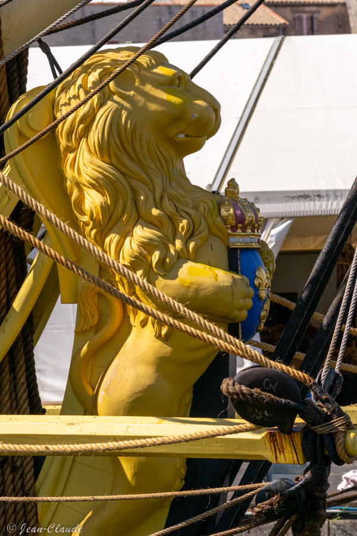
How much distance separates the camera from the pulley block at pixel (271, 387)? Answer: 4.51 m
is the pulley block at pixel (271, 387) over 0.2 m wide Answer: Yes
